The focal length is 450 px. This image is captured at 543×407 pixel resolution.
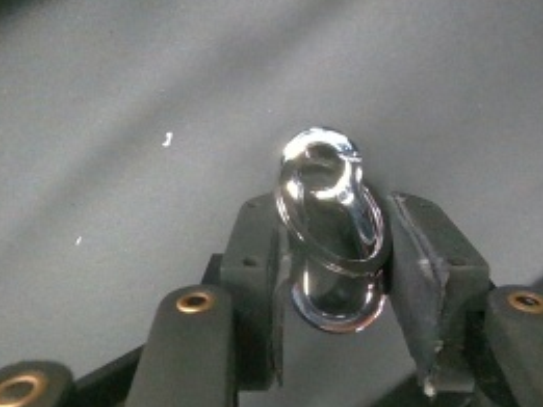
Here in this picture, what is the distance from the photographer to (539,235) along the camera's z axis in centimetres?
11.1

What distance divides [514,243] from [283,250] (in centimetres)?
6.4

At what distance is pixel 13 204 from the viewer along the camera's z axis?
4.40 inches

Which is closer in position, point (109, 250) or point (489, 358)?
point (489, 358)

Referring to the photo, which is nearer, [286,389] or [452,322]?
[452,322]

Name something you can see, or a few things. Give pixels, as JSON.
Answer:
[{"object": "shiny metal ring clip", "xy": [329, 225]}]

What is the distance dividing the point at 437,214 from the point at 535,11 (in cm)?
6.2

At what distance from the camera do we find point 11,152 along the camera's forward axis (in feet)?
0.361

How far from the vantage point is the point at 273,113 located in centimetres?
10.9

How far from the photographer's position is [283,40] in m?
0.107

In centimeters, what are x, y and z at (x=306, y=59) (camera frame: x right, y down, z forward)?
(0.9, -3.5, 10.7)

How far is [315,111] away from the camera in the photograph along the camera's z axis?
0.108 meters

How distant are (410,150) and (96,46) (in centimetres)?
7.9

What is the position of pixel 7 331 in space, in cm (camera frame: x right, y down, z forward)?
(-6.6, 3.2, 11.5)

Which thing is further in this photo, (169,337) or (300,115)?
(300,115)

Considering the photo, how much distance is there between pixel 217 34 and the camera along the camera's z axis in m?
0.107

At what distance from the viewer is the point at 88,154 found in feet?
0.361

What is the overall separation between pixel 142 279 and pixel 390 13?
8.9 centimetres
